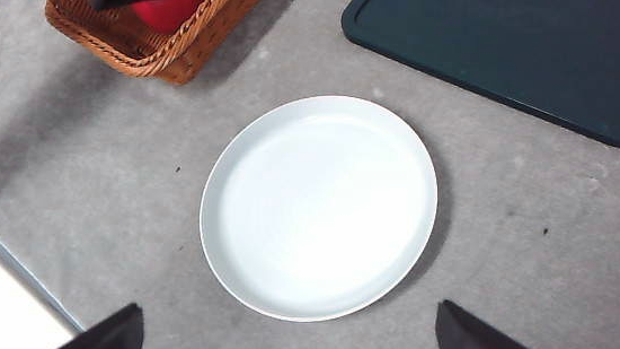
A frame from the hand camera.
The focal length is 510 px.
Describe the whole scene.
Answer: An empty, round white plate with a raised rim sits in the middle of a mottled grey surface. At the top left is part of a brown wicker basket with something red inside, and at the top right is part of a dark, flat item with a rounded corner. Dark gripper tips poke in at the bottom edge, and a bright white area shows at the lower left.
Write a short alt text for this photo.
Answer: An empty white round plate on a grey surface, with part of a wicker basket and a dark board nearby.
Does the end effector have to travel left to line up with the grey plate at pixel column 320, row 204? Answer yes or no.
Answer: no
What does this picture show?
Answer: It shows a white plate with nothing on it, lying on a grey surface between a woven basket holding something red and a dark flat board, both partly out of view.
